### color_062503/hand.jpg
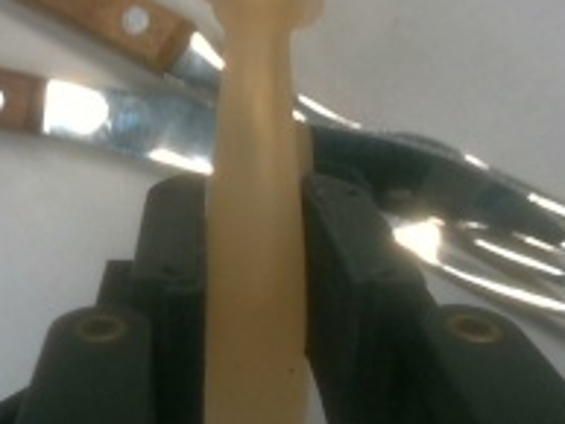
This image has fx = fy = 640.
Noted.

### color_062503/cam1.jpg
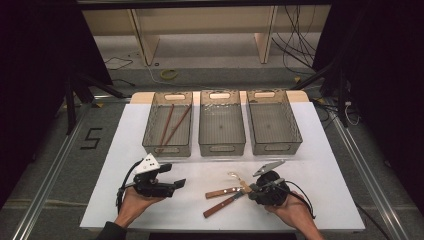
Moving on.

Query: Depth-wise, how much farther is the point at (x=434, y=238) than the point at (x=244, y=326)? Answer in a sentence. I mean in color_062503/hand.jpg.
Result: Compared with the point at (x=244, y=326), the point at (x=434, y=238) is farther from the lens by 1.1 inches.
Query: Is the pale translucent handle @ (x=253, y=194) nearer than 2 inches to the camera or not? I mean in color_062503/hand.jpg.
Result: No
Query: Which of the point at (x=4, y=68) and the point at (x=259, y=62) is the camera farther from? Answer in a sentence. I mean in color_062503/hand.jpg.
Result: Comparing the point at (x=259, y=62) and the point at (x=4, y=68), the more distant object is the point at (x=4, y=68).
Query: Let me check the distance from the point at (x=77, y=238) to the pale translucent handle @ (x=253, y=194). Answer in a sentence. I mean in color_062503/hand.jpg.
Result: From the point at (x=77, y=238) to the pale translucent handle @ (x=253, y=194) it is 2.6 inches.
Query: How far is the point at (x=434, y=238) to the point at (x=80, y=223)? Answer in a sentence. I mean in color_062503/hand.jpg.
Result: Between the point at (x=434, y=238) and the point at (x=80, y=223), the distance is 2.8 inches.
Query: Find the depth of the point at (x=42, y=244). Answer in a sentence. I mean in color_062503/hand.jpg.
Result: The distance from the camera to the point at (x=42, y=244) is 5.2 inches.
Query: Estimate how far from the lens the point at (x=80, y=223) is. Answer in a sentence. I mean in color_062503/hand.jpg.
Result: The distance from the camera to the point at (x=80, y=223) is 5.3 inches.
